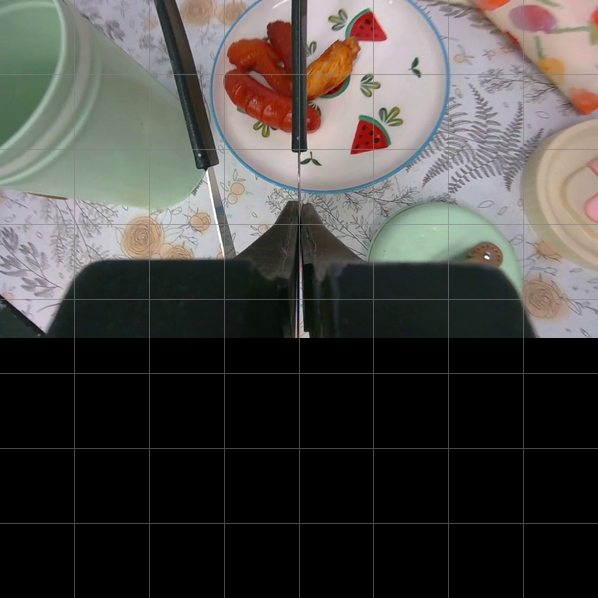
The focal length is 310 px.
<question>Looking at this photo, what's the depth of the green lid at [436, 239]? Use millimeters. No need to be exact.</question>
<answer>Approx. 223 mm</answer>
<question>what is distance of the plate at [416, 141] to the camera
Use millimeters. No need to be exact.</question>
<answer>Approx. 247 mm</answer>
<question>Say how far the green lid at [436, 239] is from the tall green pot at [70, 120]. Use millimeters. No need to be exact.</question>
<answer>Approx. 235 mm</answer>
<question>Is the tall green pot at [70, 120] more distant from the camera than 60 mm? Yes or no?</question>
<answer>Yes</answer>
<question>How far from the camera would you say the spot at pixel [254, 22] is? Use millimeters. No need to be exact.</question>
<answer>Approx. 290 mm</answer>
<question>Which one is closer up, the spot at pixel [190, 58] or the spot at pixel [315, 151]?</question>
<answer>The spot at pixel [190, 58]</answer>
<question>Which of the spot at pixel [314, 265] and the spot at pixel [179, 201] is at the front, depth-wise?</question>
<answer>The spot at pixel [314, 265]</answer>
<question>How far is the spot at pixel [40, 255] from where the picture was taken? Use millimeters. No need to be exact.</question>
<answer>Approx. 284 mm</answer>
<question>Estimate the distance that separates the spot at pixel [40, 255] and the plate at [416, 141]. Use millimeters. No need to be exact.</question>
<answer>Approx. 357 mm</answer>
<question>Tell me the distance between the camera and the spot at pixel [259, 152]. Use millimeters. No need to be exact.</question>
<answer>Approx. 267 mm</answer>
